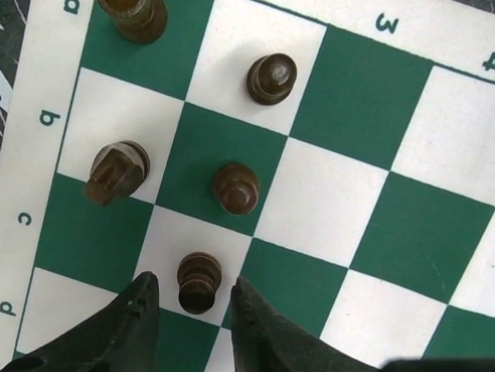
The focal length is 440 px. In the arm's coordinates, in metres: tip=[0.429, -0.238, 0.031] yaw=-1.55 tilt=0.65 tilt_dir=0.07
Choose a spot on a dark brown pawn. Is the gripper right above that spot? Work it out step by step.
Dark brown pawn: at (199, 268)
Going straight down, the gripper lands at: (192, 283)
Offset right in the picture: about 0.002 m
Offset up in the picture: about 0.005 m
Picture right, in the arm's axes = (cos(yaw), sin(yaw)) = (cos(-1.55), sin(-1.55)) = (0.021, -1.000)
Picture up, in the arm's axes = (-sin(yaw), cos(yaw)) = (1.000, 0.021)
Move = offset right * picture right + offset up * picture up = 0.002 * (0.021, -1.000) + 0.005 * (1.000, 0.021) = (0.005, -0.002) m
Target = tip + move = (0.429, -0.238) + (0.005, -0.002) = (0.434, -0.240) m
Length of the move = sqrt(0.005^2 + (-0.002)^2) = 0.005 m
Lined up (within 0.02 m)? 0.005 < 0.02, so yes
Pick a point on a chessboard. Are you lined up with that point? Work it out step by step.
Chessboard: at (434, 238)
Going straight down, the gripper lands at: (192, 283)
Offset right in the picture: about 0.084 m
Offset up in the picture: about 0.014 m
Picture right, in the arm's axes = (cos(yaw), sin(yaw)) = (cos(-1.55), sin(-1.55)) = (0.021, -1.000)
Picture up, in the arm's axes = (-sin(yaw), cos(yaw)) = (1.000, 0.021)
Move = offset right * picture right + offset up * picture up = 0.084 * (0.021, -1.000) + 0.014 * (1.000, 0.021) = (0.016, -0.084) m
Target = tip + move = (0.429, -0.238) + (0.016, -0.084) = (0.445, -0.322) m
Length of the move = sqrt(0.016^2 + (-0.084)^2) = 0.086 m
Lined up (within 0.02 m)? 0.086 >= 0.02, so no
